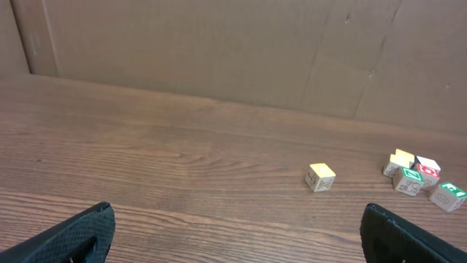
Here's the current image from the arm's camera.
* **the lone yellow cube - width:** 3.9 centimeters.
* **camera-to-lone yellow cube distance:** 34.9 centimeters.
